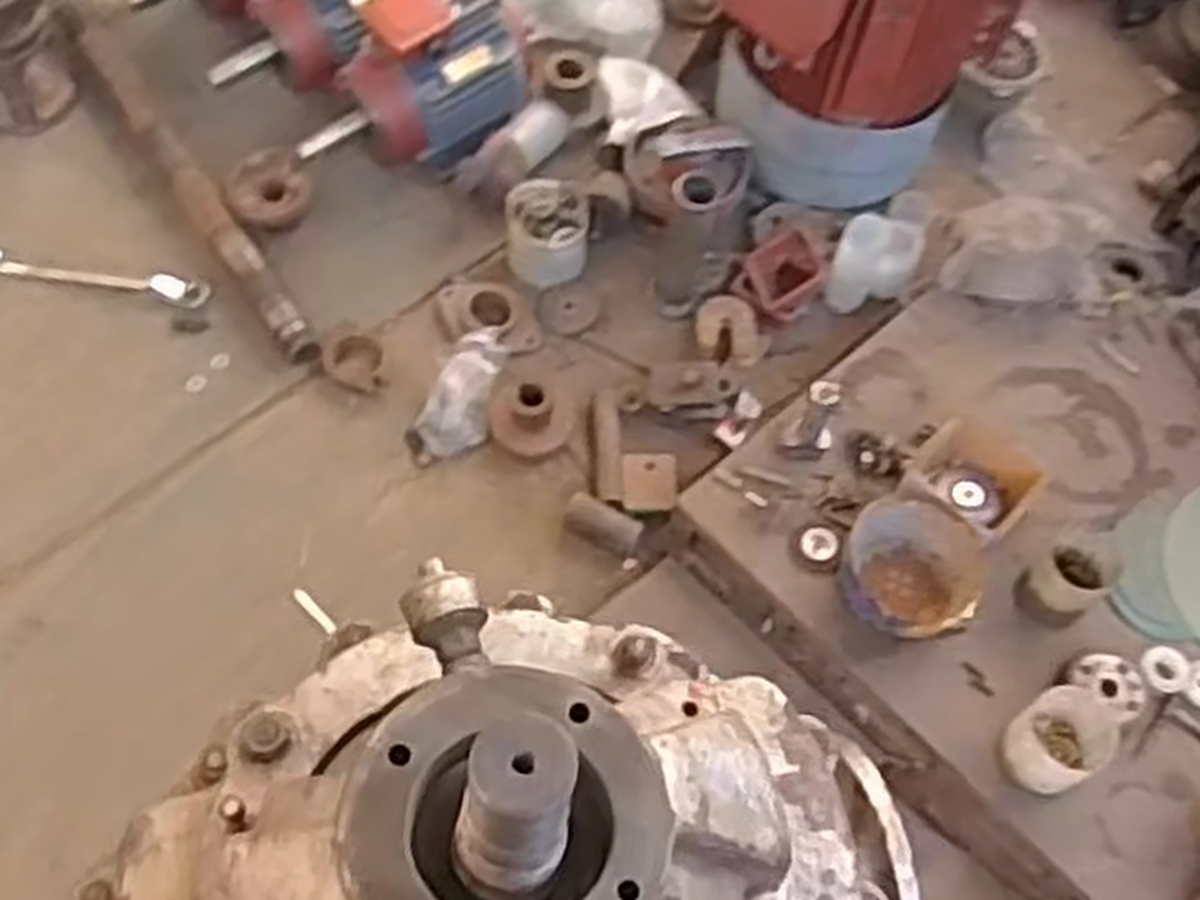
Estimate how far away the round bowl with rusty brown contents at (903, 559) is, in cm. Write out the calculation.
Opposite edges: (838, 567), (986, 567)
True size ≈ 18.4 cm
Size in pixels = 986 - 838 = 148 px
Focal length ≈ 1250 px
Distance from the camera = focal length * true size / size in pixels = 1250 * 18.4 / 148 = 155.4 cm
